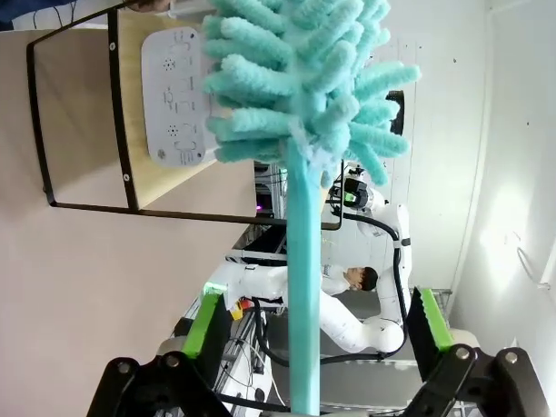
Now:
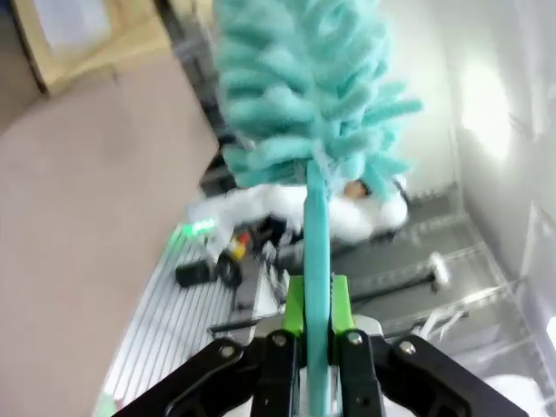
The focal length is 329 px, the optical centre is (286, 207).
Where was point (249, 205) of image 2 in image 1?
[264, 285]
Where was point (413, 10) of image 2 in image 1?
[471, 119]
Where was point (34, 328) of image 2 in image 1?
[58, 388]
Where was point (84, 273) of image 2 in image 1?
[111, 340]
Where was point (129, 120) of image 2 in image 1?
[188, 186]
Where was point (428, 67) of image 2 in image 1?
[465, 177]
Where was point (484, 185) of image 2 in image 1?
[476, 305]
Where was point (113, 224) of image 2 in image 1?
[146, 294]
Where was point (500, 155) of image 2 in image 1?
[501, 284]
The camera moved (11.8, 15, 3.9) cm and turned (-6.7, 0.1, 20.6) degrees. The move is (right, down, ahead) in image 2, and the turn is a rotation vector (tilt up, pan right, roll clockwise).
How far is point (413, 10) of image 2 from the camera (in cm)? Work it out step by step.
Same point in image 1: (471, 119)
Lens distortion: too large to triangulate
Depth: about 284.6 cm
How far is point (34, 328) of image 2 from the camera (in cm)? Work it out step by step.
Same point in image 1: (58, 388)
Lens distortion: too large to triangulate
Depth: about 32.6 cm
